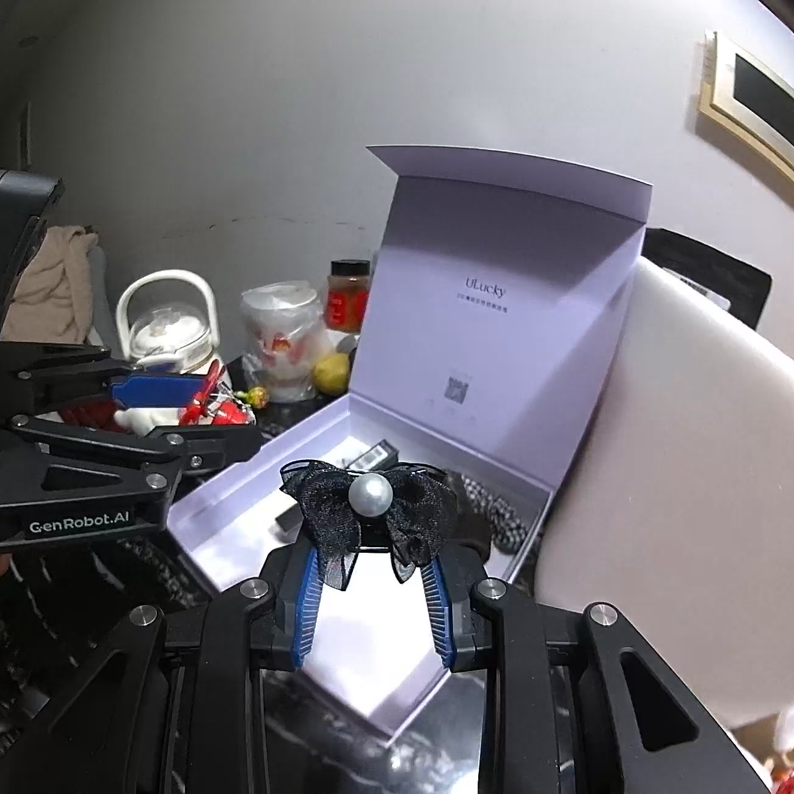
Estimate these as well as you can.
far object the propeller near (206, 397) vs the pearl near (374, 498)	propeller
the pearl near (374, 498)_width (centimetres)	1.2
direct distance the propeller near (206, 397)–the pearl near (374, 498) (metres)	0.114
